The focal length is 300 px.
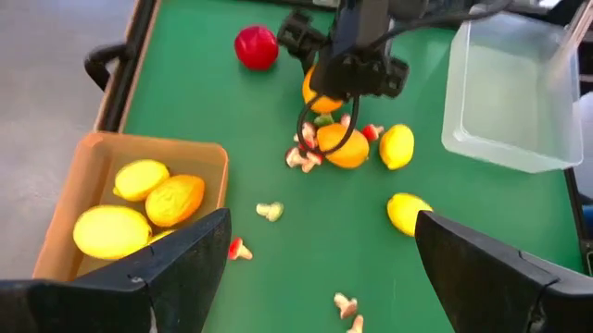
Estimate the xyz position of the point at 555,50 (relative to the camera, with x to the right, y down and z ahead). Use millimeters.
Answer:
(457, -213, 529)

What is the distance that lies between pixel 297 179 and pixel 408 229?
0.170 m

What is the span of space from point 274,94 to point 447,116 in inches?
11.31

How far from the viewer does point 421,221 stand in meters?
0.106

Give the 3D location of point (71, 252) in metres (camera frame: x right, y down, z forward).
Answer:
(-0.281, 0.102, 0.367)

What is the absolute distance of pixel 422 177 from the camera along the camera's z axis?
469 mm

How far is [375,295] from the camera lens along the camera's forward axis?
16.13 inches

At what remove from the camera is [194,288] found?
7.4 centimetres

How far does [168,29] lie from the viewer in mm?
514

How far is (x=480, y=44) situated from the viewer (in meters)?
0.560

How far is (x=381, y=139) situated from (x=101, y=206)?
15.56 inches

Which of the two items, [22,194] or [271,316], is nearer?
[271,316]

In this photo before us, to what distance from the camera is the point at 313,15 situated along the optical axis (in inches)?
21.61

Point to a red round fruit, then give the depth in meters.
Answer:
(255,46), 0.457 meters

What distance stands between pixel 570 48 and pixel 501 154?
24.1 centimetres

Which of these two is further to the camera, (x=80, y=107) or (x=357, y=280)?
(x=80, y=107)

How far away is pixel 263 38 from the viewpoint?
458 millimetres

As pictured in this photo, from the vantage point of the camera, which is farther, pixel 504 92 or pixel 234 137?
pixel 504 92
